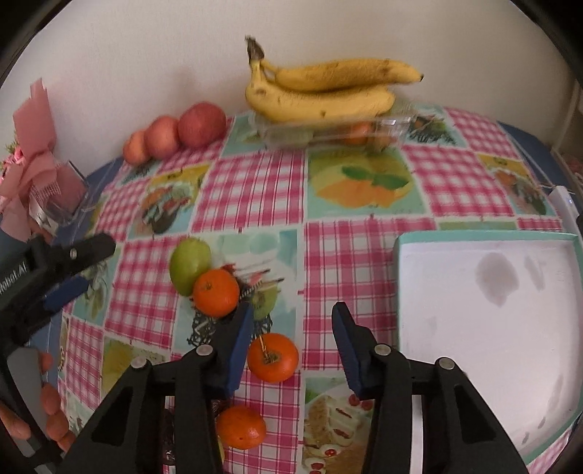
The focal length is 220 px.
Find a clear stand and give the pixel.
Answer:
(68, 189)

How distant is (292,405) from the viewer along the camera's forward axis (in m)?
0.14

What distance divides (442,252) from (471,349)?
87 mm

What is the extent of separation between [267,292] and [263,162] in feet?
0.52

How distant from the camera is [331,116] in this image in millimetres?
190

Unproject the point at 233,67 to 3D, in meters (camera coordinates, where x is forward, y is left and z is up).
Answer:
(0.263, 0.092, 0.295)

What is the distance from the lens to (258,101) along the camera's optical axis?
7.62 inches

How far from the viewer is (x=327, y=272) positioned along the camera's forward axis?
180mm

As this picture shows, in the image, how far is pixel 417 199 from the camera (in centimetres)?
18.7

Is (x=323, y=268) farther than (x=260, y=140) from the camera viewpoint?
No

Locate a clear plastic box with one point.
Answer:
(327, 132)

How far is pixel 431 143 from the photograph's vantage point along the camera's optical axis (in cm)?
23.0

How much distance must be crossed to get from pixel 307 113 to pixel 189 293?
0.20 metres

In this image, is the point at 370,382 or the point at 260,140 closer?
the point at 370,382

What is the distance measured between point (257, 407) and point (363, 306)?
115 millimetres

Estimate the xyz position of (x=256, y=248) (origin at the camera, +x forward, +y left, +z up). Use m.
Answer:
(0.201, 0.031, 0.002)

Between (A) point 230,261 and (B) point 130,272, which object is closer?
(A) point 230,261

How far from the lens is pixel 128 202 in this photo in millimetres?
285

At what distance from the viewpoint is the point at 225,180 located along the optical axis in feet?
0.82
